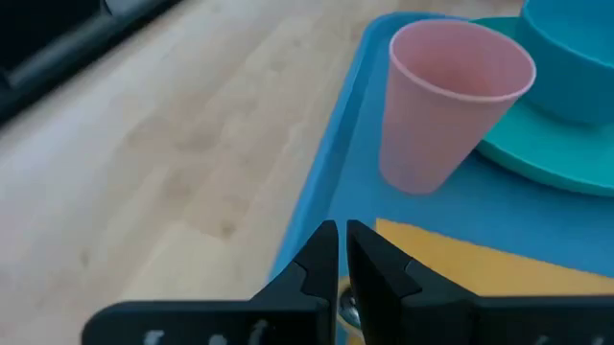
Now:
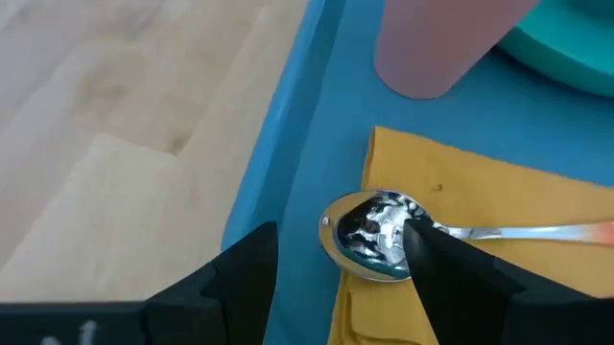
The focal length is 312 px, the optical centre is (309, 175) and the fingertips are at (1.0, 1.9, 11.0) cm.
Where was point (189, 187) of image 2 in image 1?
[233, 265]
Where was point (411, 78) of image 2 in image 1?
[406, 179]
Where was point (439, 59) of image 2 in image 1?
[425, 167]
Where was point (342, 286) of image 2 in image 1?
[348, 343]
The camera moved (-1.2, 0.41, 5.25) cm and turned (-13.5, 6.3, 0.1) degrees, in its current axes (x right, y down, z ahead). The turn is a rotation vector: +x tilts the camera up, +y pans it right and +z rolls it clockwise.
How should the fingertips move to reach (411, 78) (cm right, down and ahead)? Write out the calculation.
In image 1: (406, 179)
Lens distortion: small
With the camera's turn undone = (406, 179) rotated by (13.5, -6.3, -0.1) degrees = (371, 105)
Disparity in x = 371 - 411 = -40 px
Pixels from centre = 371 - 309 = 62 px
Depth = (focal length · move right - pixels from centre · move ahead) / disparity = (312 · (-1.2) - 62 · 5.25) / (-40) = (-374.4 - 325.5) / (-40) = -699.9 / (-40) = 17.5 cm
Right of the camera = (x - centre x) · depth / focal length = (411 - 309) · 17.5 / 312 = 5.7 cm
Down from the camera = (y - centre y) · depth / focal length = (78 - 175) · 17.5 / 312 = -5.4 cm
Offset = (right, down, depth) - fingertips = (5.7, -5.4, 17.5) - (1.0, 1.9, 11.0) = (4.7, -7.3, 6.5) cm
Between the fingers? no
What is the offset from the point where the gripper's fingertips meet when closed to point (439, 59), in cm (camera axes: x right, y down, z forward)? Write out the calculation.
In image 1: (425, 167)
Lens distortion: small
With the camera's turn undone = (425, 167) rotated by (13.5, -6.3, -0.1) degrees = (390, 93)
Disparity in x = 390 - 439 = -49 px
Pixels from centre = 390 - 309 = 81 px
Depth = (focal length · move right - pixels from centre · move ahead) / disparity = (312 · (-1.2) - 81 · 5.25) / (-49) = (-374.4 - 425.25) / (-49) = -799.65 / (-49) = 16.3 cm
Right of the camera = (x - centre x) · depth / focal length = (439 - 309) · 16.3 / 312 = 6.8 cm
Down from the camera = (y - centre y) · depth / focal length = (59 - 175) · 16.3 / 312 = -6.1 cm
Offset = (right, down, depth) - fingertips = (6.8, -6.1, 16.3) - (1.0, 1.9, 11.0) = (5.8, -8.0, 5.3) cm
Between the fingers? no
